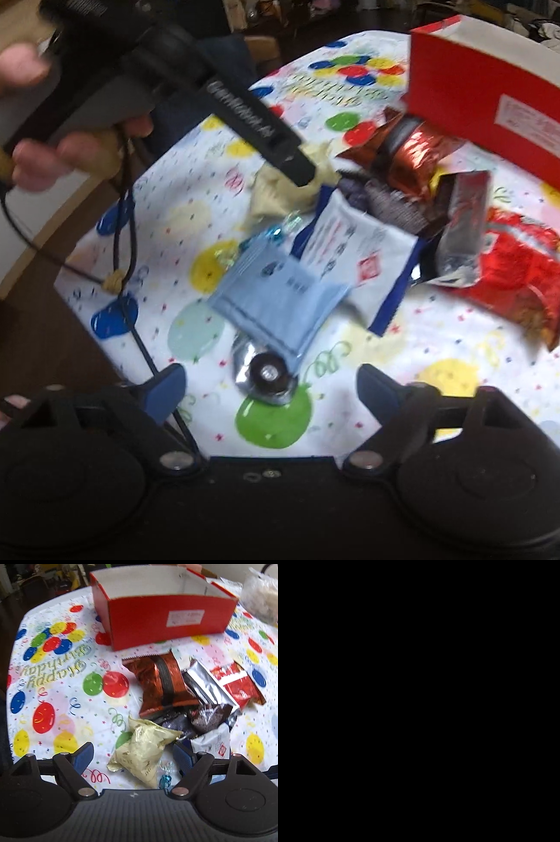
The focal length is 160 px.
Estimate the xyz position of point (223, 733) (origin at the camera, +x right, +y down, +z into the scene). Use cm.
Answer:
(10.4, 3.6, 17.4)

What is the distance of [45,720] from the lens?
0.216 meters

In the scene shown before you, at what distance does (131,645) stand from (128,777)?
0.222m

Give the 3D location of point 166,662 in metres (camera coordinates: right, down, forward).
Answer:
(0.036, -0.054, 0.206)

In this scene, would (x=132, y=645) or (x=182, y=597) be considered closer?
(x=182, y=597)

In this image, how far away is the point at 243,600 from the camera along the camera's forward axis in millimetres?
425

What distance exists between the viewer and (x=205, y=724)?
0.179 metres

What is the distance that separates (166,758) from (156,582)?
44.3 centimetres

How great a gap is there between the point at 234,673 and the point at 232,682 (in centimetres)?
2.2

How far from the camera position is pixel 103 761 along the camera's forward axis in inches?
7.61

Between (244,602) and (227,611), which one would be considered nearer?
(227,611)

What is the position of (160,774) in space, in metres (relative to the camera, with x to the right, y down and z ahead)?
(0.028, 0.090, 0.187)

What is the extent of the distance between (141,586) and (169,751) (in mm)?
418

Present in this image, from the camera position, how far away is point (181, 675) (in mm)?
207

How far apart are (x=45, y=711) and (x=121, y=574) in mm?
369

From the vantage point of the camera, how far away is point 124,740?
20.7 cm

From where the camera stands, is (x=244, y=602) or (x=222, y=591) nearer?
(x=222, y=591)

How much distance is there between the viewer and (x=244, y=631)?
348 mm

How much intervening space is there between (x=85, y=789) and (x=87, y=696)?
0.191 m

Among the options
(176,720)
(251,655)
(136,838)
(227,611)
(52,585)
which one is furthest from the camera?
(52,585)

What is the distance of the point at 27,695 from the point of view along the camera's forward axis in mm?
236

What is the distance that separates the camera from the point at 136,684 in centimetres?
24.9

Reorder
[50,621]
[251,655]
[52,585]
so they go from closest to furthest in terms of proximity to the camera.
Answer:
[251,655], [50,621], [52,585]
